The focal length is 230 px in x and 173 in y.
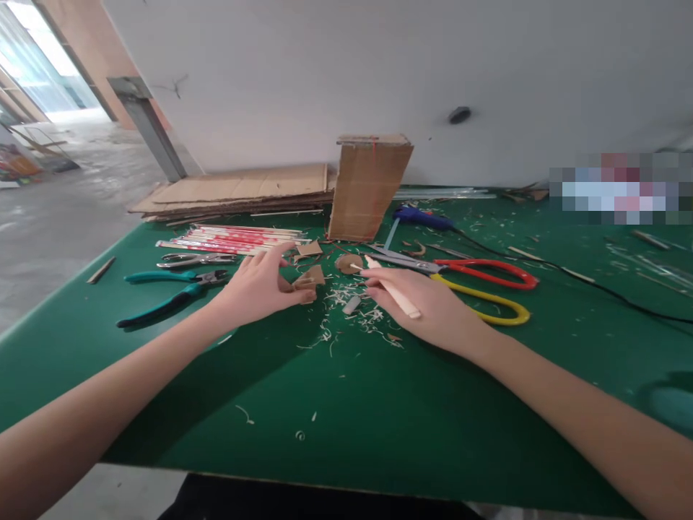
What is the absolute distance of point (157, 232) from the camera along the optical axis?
393 millimetres

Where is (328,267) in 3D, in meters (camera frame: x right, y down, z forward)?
(-0.031, 0.015, 0.368)

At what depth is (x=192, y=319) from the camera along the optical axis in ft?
0.63

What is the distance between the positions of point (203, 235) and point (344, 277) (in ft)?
0.94

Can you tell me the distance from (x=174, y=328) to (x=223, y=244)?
0.787 ft

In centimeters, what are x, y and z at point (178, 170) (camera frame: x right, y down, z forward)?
(-40.3, -28.6, 47.9)

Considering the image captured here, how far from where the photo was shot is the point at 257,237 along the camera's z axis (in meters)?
0.40

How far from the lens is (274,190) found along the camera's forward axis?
41.1 cm

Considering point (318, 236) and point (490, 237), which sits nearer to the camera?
point (318, 236)

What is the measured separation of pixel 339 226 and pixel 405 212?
163 mm

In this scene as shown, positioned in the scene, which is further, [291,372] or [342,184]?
[342,184]

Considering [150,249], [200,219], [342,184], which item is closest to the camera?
[342,184]

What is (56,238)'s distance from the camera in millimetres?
1294

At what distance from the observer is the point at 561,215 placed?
57.6cm

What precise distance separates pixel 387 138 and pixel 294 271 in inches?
10.64

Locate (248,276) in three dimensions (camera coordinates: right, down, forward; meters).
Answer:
(-0.108, 0.024, 0.235)

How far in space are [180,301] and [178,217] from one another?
0.27 m

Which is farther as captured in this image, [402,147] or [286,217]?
[286,217]

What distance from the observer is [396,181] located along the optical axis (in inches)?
12.59

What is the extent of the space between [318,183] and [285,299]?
0.30m

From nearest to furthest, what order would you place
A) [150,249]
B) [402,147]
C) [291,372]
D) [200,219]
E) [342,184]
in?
[291,372]
[402,147]
[342,184]
[150,249]
[200,219]

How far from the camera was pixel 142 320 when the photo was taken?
0.24m

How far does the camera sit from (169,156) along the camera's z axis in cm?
44.2
